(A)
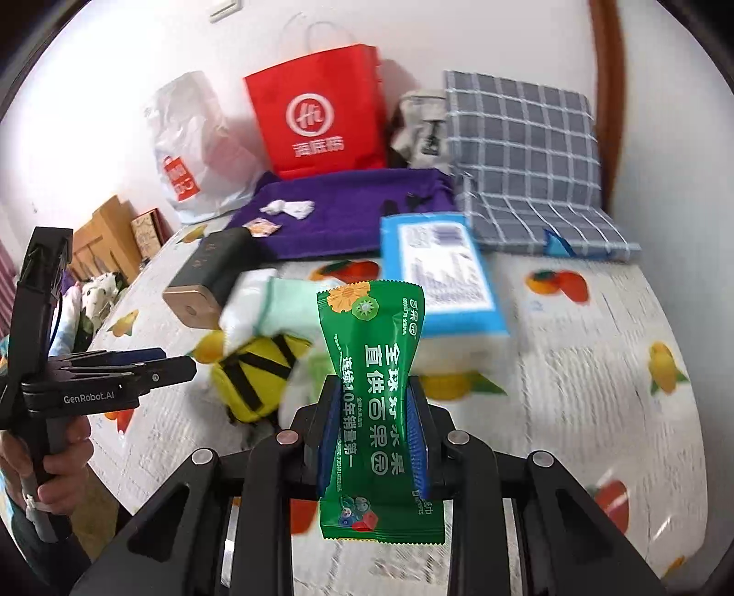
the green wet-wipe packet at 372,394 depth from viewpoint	113mm
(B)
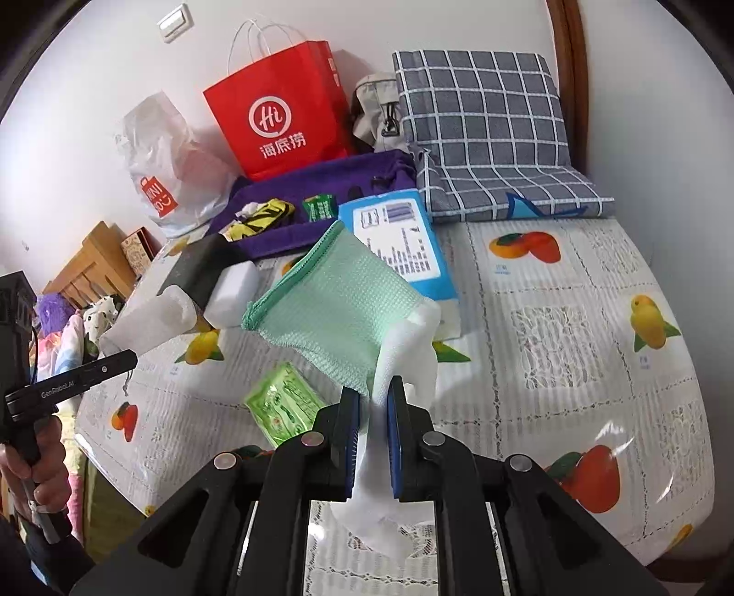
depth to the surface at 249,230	368mm
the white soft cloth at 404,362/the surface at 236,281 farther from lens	the surface at 236,281
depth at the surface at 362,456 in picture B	99mm
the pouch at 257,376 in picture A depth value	218mm
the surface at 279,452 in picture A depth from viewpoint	70mm
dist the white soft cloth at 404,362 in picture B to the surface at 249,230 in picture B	345mm
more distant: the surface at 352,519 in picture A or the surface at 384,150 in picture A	the surface at 384,150 in picture A
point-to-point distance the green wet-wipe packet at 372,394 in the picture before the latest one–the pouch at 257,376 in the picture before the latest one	144mm
